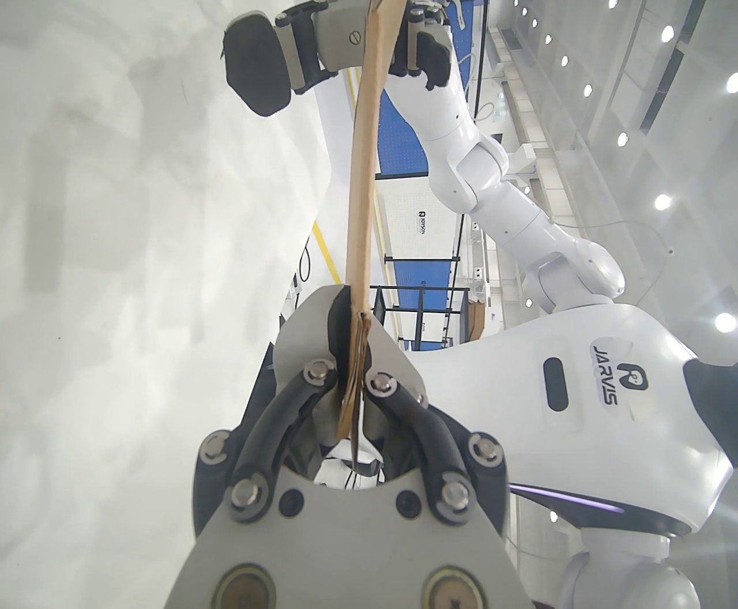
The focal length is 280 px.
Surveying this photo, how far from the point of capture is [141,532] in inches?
8.87

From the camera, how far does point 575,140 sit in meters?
4.396

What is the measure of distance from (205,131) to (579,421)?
20.38 inches

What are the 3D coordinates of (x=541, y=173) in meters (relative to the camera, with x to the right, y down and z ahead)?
(3.465, -2.491, 4.889)

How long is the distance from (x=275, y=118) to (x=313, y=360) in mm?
448

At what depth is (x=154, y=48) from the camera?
211 millimetres

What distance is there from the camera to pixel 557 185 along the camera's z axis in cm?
474.4

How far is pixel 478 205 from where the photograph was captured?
18.54 inches

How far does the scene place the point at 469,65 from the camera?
6.833ft

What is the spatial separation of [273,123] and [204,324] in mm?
312

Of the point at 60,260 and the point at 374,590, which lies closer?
the point at 374,590

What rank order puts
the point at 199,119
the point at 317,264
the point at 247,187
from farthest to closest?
the point at 317,264, the point at 247,187, the point at 199,119

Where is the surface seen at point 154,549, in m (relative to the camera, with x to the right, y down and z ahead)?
(-0.185, 0.225, 0.237)

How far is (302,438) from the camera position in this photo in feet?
0.261

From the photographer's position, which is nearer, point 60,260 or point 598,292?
point 60,260

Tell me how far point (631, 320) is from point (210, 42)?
608 mm

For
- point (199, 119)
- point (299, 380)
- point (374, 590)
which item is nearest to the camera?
point (374, 590)

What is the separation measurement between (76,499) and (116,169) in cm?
24.3

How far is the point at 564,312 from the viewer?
403 mm

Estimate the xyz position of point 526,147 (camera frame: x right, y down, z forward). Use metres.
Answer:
(3.220, -2.974, 4.908)

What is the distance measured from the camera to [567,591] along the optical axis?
298 mm

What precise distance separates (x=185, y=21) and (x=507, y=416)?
0.566m

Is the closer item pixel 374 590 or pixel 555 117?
pixel 374 590
